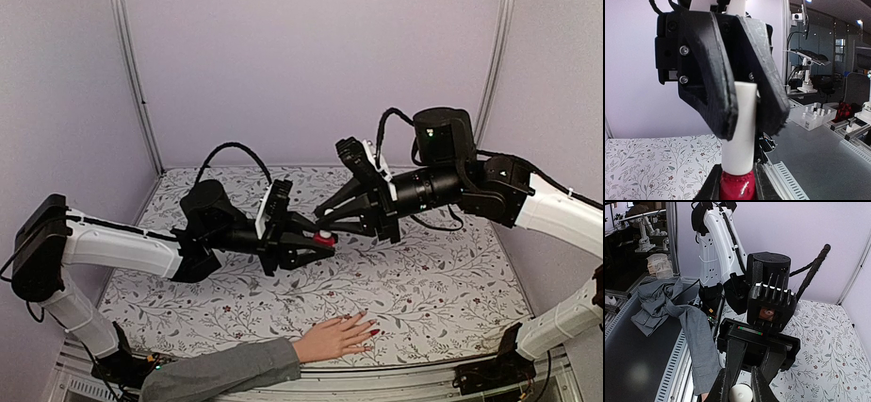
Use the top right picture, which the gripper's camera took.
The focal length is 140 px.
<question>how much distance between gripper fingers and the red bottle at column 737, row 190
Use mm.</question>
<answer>Something like 34 mm.</answer>
